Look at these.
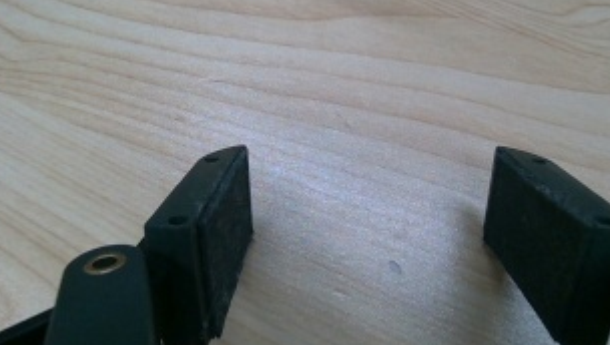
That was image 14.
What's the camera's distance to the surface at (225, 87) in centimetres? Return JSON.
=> {"result_cm": 13.4}
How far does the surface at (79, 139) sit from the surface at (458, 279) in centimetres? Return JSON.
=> {"result_cm": 11.0}
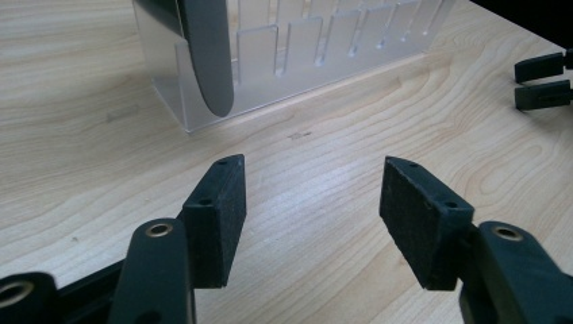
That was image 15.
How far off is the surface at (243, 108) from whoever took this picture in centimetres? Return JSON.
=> {"result_cm": 27.9}
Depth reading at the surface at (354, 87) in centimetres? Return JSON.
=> {"result_cm": 34.0}
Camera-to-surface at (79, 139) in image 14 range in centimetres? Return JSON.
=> {"result_cm": 12.8}
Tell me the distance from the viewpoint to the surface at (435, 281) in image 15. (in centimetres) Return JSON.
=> {"result_cm": 8.0}
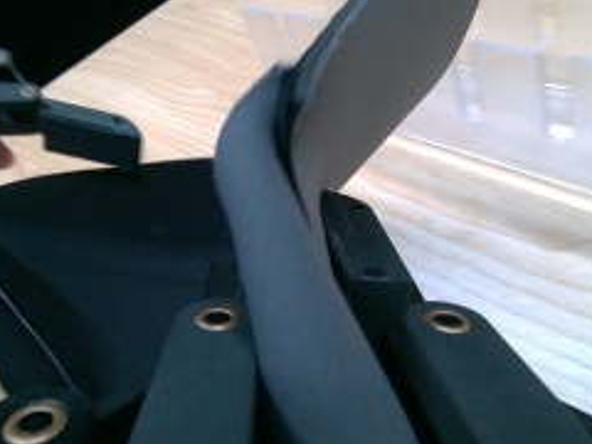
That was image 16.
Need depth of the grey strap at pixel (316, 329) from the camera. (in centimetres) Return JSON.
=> {"result_cm": 7.1}
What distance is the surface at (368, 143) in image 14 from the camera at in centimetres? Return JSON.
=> {"result_cm": 12.2}
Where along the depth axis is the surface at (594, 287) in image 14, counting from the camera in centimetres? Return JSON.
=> {"result_cm": 6.5}
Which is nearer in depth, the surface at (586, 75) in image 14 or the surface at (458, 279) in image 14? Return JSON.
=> {"result": "surface at (458, 279) in image 14"}
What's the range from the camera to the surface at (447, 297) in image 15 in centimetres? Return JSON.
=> {"result_cm": 20.8}
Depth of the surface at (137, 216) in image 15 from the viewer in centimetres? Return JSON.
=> {"result_cm": 20.0}
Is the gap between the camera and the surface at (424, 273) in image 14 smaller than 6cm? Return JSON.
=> {"result": false}
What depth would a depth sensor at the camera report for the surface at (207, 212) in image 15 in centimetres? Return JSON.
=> {"result_cm": 7.5}
